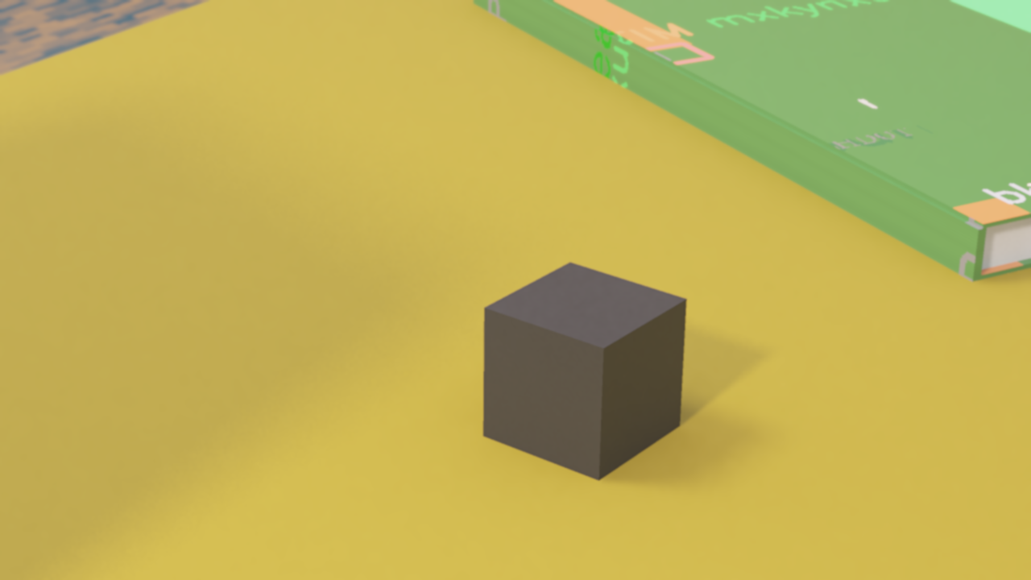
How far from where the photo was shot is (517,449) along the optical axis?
32.8 centimetres

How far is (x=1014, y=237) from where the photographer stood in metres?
0.395

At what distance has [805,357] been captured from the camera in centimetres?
36.0

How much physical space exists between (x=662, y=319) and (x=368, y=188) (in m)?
0.124

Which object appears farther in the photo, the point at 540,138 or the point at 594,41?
the point at 594,41

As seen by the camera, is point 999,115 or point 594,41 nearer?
point 999,115

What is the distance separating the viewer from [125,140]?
45.4cm

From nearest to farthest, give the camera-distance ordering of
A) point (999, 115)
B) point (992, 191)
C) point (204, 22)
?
point (992, 191), point (999, 115), point (204, 22)

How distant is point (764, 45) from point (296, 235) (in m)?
0.138

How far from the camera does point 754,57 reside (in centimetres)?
47.6

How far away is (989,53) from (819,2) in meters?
0.053

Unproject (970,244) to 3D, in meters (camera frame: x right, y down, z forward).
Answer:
(0.087, -0.009, 0.389)

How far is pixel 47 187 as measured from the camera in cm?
42.8

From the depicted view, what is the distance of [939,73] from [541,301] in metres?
0.178

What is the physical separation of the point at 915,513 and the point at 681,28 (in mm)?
210

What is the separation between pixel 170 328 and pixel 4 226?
6.1 cm

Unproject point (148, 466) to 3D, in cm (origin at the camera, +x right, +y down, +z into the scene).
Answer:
(-5.8, 2.8, 32.2)

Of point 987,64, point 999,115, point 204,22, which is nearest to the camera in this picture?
point 999,115

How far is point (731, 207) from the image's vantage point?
423mm

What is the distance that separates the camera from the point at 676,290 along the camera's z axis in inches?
15.17

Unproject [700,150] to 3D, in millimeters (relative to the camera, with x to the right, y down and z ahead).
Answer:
(41, -31, 454)

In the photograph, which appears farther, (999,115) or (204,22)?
(204,22)

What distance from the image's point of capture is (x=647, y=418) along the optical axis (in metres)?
0.327
